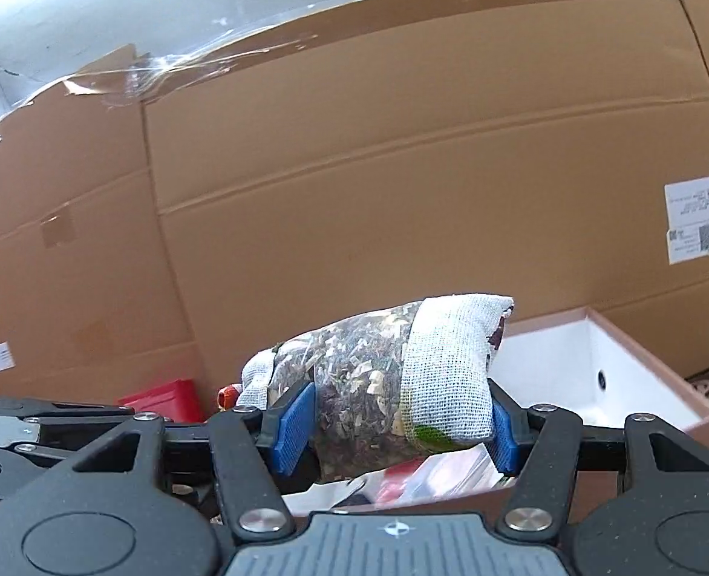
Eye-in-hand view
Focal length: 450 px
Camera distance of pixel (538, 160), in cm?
I'd estimate 41.8 cm.
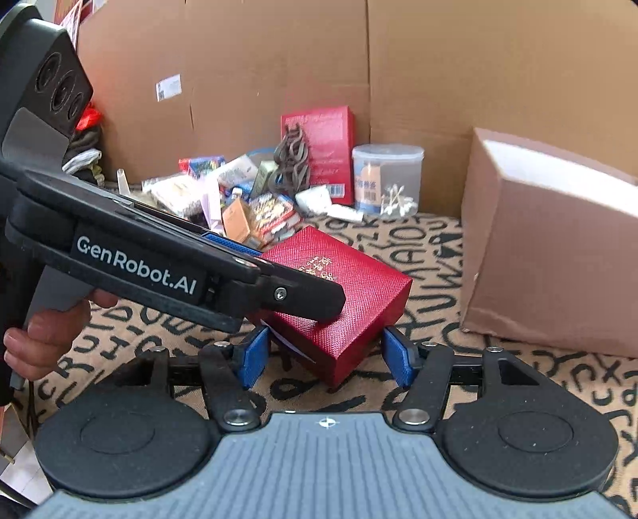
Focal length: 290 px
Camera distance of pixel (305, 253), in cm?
I'd estimate 15.8 cm.
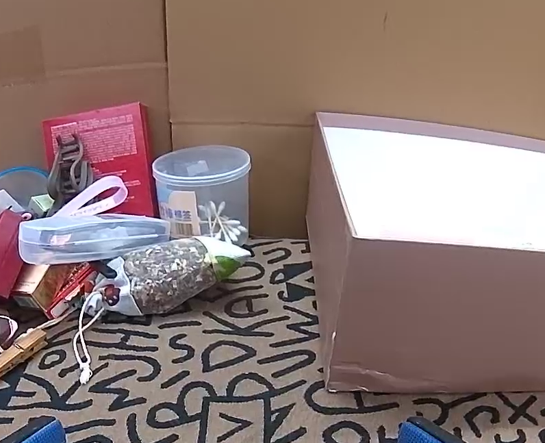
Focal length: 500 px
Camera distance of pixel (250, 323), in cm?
I'd estimate 39.6 cm.
